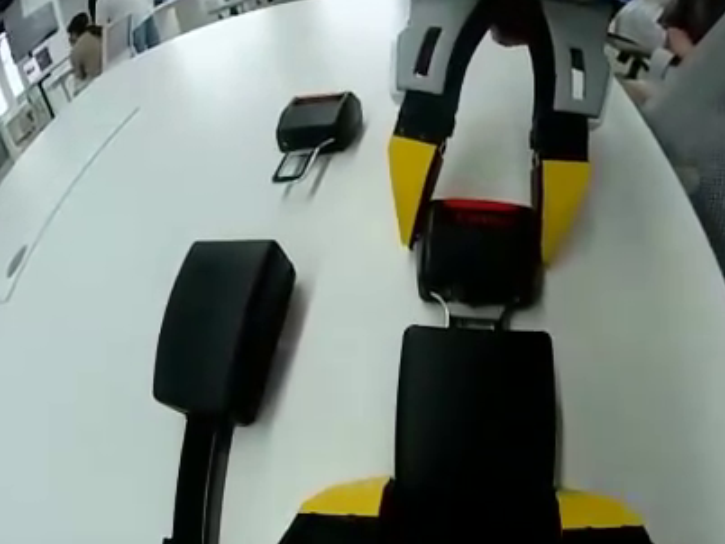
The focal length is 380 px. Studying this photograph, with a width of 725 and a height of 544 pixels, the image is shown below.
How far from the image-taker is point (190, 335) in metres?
0.141

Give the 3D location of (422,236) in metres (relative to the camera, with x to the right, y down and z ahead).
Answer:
(0.026, -0.015, 0.163)

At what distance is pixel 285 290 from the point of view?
0.167 m

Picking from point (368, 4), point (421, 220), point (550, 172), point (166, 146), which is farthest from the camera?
point (368, 4)

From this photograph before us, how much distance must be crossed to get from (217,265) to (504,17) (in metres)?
0.183

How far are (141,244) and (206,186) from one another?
5.8 cm

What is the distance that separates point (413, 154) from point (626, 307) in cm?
12.1

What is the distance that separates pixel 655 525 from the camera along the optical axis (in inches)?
3.46

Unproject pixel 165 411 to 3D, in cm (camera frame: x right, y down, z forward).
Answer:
(-9.6, 6.0, 15.4)

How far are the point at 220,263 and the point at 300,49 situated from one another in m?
0.347

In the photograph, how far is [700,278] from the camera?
0.473 feet

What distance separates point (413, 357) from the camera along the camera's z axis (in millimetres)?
120

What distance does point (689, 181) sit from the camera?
199 millimetres

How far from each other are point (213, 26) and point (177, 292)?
2.414 ft

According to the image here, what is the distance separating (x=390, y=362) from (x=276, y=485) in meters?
0.068

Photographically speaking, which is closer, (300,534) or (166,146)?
(300,534)

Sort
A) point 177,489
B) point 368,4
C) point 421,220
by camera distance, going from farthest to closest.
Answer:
point 368,4 > point 421,220 > point 177,489

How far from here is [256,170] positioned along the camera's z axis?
245mm

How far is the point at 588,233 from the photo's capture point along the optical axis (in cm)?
17.2

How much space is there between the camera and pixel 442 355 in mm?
117

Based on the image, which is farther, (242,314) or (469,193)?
(469,193)

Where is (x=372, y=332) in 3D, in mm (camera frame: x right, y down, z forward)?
(4, 25, 160)
